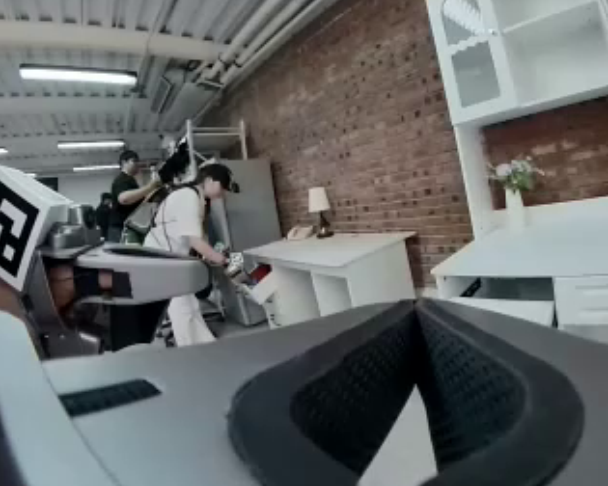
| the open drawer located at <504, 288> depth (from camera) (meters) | 0.994 |
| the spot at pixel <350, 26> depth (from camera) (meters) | 1.679 |
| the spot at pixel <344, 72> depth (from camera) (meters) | 1.830 |
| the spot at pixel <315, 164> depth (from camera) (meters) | 2.341 |
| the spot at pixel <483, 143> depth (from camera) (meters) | 1.158 |
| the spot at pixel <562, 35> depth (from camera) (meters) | 0.647 |
